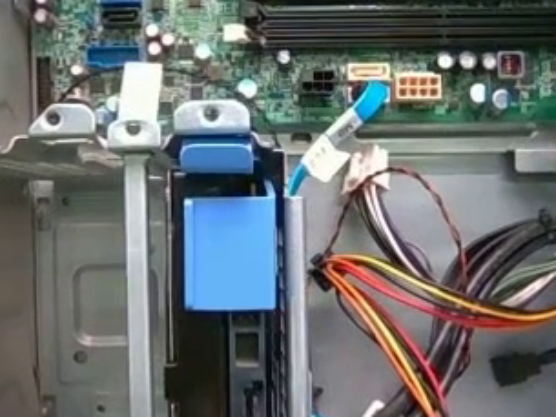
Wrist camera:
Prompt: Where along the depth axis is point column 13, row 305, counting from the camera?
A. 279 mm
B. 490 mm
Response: A

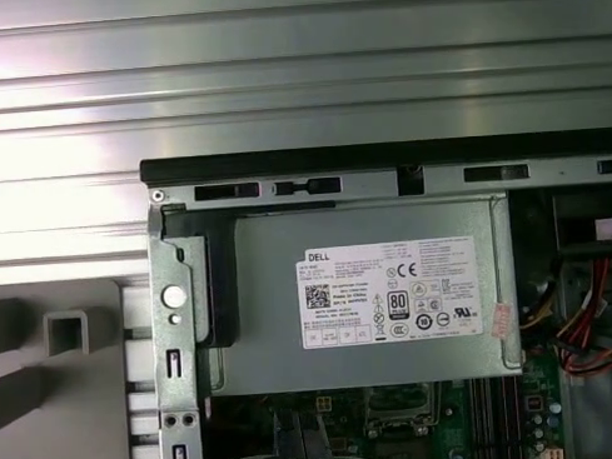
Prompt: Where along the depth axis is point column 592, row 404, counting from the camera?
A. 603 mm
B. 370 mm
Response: B

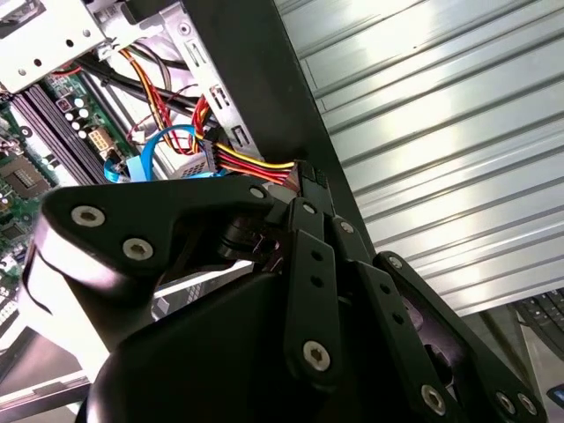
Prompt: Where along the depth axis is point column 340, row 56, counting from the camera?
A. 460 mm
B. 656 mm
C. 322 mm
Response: C

